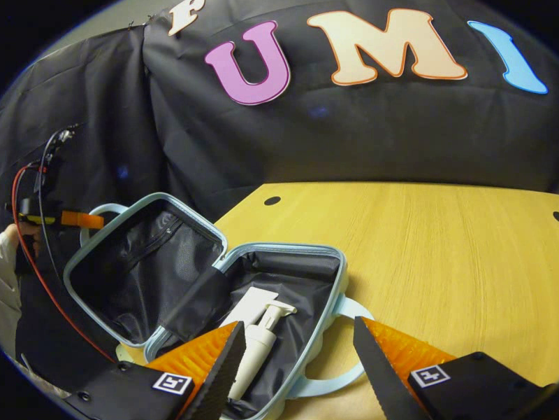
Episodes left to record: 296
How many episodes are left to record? 296 episodes
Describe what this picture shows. A small open case with a white bottle inside sits on a wooden table between orange gripper fingers, with a black cloth backdrop and large colourful letters behind it.
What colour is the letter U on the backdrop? Purple
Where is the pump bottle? The pump bottle is in the open suitcase.
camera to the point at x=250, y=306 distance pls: around 33 cm
